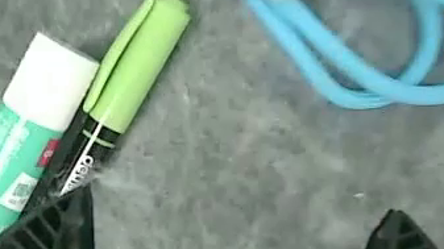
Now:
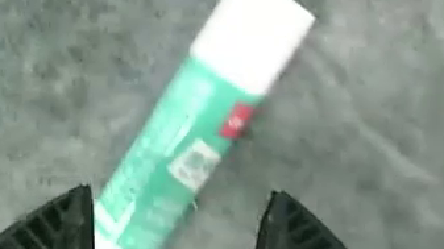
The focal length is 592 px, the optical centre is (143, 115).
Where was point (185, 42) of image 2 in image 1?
out of view
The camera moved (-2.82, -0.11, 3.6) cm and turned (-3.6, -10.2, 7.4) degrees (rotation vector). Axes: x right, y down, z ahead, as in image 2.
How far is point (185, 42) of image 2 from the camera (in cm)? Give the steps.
Same point in image 1: out of view, so can't triangulate
Depth ≈ 15.1 cm
